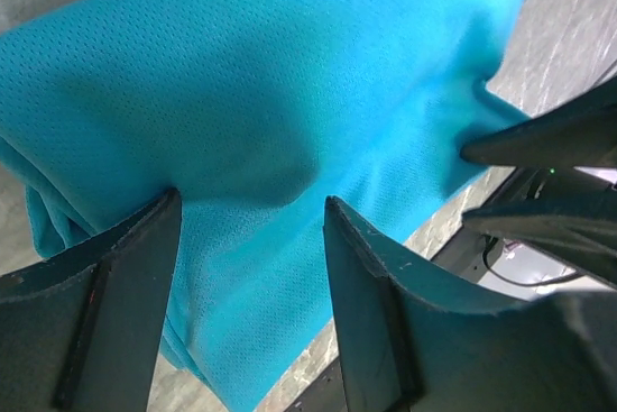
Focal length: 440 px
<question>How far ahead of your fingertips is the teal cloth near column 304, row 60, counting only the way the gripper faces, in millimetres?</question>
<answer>25 millimetres</answer>
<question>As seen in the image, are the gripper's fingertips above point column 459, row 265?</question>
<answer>yes</answer>
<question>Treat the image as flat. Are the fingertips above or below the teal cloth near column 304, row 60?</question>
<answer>below</answer>
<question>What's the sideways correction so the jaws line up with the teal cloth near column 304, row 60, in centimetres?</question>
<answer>1.6 centimetres right</answer>
